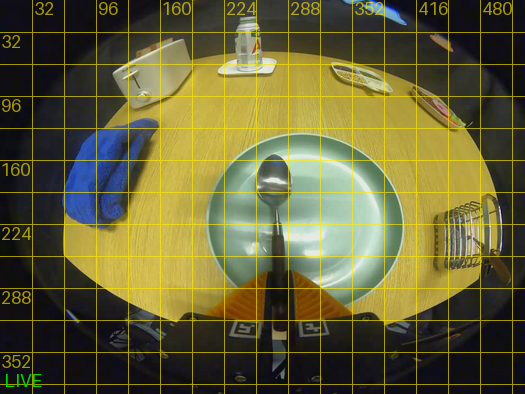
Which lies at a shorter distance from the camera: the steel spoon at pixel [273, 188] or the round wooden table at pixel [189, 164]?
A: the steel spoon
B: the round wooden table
A: the steel spoon
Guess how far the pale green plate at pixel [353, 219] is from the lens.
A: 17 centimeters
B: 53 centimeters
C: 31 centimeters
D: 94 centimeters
A: 17 centimeters
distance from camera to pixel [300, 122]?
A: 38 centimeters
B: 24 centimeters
B: 24 centimeters
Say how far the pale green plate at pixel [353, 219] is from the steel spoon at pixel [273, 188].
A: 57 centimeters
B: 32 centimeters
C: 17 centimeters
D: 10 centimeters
D: 10 centimeters
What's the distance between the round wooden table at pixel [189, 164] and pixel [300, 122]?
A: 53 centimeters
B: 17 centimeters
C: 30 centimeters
B: 17 centimeters
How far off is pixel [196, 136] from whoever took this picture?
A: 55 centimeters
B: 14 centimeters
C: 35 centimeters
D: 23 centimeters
D: 23 centimeters
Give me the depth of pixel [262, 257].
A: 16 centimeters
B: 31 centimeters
A: 16 centimeters
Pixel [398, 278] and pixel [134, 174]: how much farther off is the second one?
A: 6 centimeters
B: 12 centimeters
A: 6 centimeters
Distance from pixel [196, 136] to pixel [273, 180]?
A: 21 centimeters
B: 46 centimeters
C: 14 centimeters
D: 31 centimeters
C: 14 centimeters
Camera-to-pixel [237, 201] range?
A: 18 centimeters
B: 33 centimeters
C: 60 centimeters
A: 18 centimeters
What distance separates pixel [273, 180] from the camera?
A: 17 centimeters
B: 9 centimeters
A: 17 centimeters
